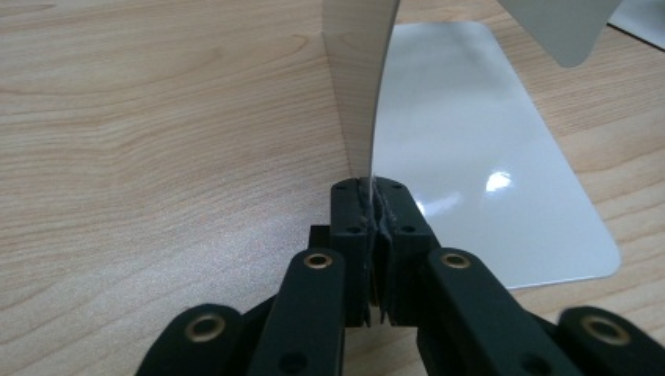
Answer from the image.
Prompt: Tell me the distance from the viewpoint to the point at (631, 132).
Response: 14.5 cm

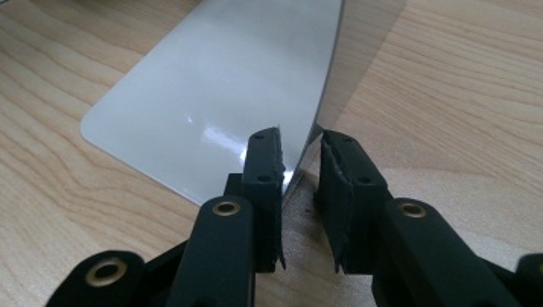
Prompt: Tell me the distance from the viewpoint to the point at (111, 230).
Response: 10.7 cm

